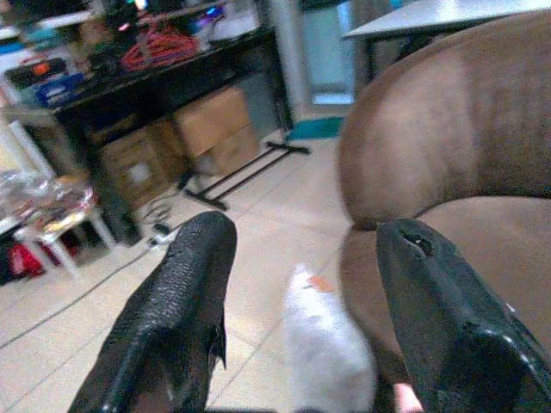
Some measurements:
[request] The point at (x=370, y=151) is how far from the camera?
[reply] roughly 746 millimeters
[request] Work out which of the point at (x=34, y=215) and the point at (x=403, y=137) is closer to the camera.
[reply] the point at (x=403, y=137)
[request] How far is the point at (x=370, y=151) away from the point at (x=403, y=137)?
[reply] roughly 85 millimeters
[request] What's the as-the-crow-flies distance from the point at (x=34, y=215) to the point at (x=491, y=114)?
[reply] roughly 1607 millimeters
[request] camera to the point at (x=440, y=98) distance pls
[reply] roughly 785 millimeters
